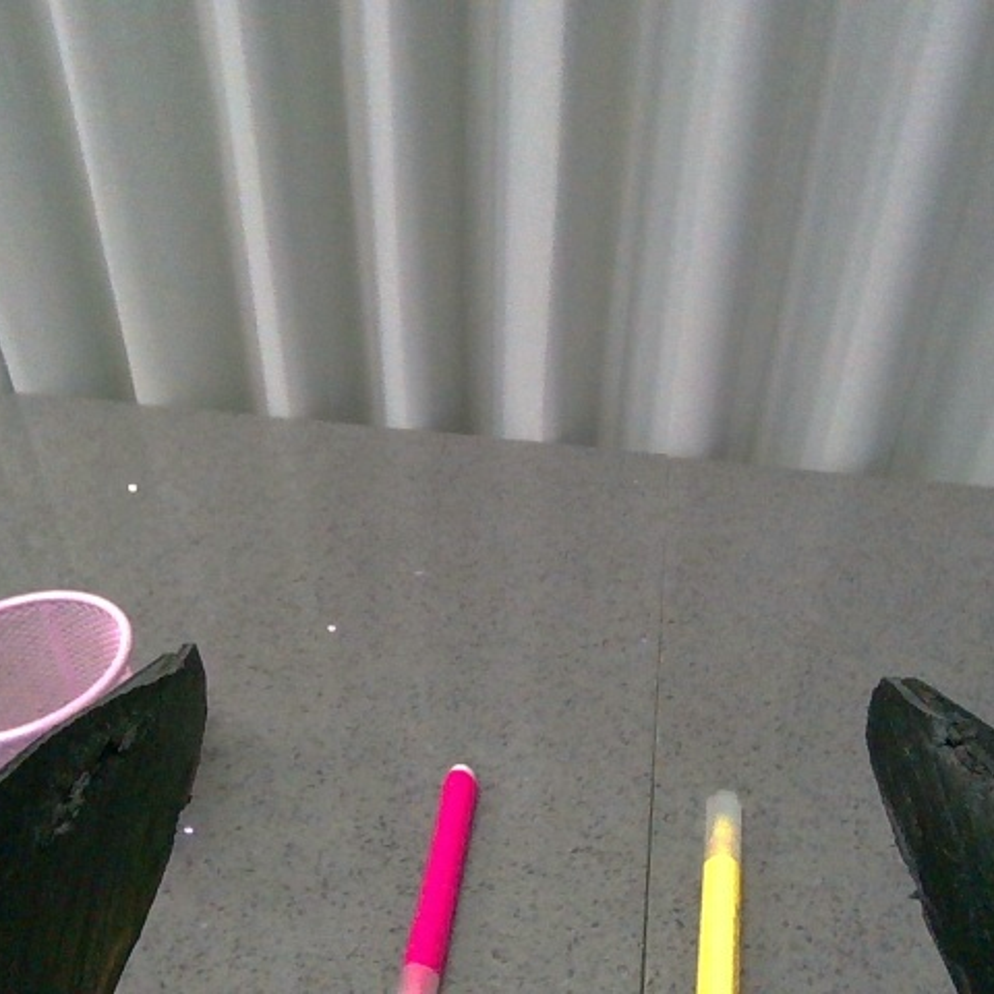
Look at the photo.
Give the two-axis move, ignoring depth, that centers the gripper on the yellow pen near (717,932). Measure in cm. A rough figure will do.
9 centimetres to the right, 23 centimetres down
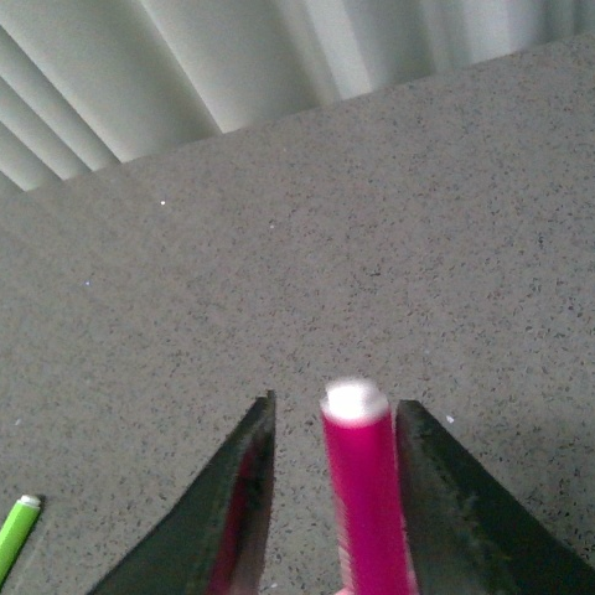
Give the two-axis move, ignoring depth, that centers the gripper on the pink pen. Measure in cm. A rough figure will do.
1 centimetre to the right, 3 centimetres down
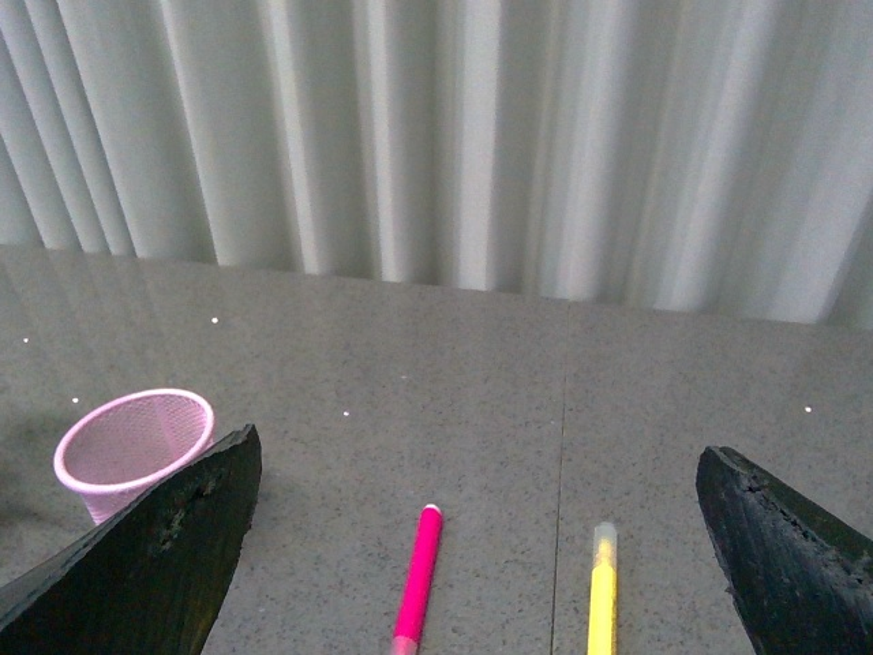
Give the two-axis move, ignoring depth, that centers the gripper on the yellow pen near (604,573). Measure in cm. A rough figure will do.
10 centimetres to the right, 23 centimetres down
